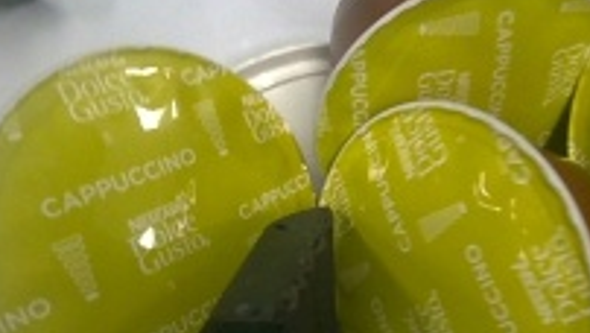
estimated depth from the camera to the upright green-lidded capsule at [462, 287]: 72 mm
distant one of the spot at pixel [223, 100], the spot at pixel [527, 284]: The spot at pixel [223, 100]
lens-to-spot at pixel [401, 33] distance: 88 mm
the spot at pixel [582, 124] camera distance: 91 mm
